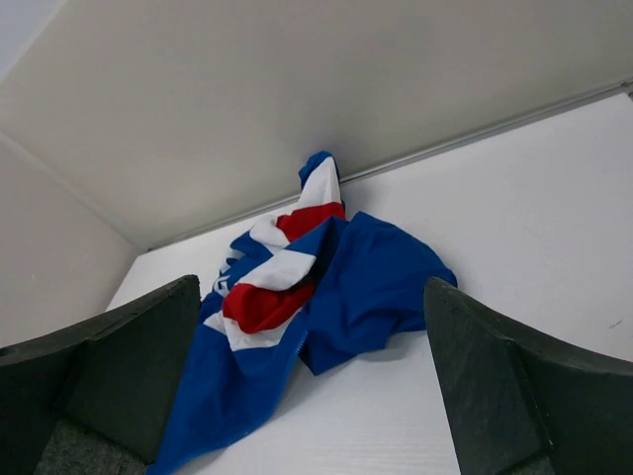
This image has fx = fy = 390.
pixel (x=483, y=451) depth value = 9.2 cm.
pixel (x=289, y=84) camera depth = 67.3 cm.
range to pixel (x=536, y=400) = 6.9 cm.
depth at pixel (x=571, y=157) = 52.2 cm.
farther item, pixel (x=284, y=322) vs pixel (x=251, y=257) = Pixel (x=251, y=257).
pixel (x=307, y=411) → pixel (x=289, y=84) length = 51.8 cm.
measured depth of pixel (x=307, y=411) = 47.1 cm.
